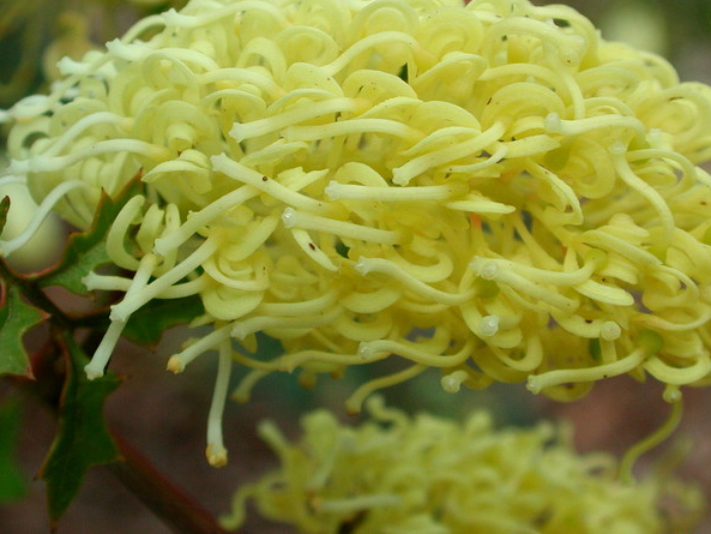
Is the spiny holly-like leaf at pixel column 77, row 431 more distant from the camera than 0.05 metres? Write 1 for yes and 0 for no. 1
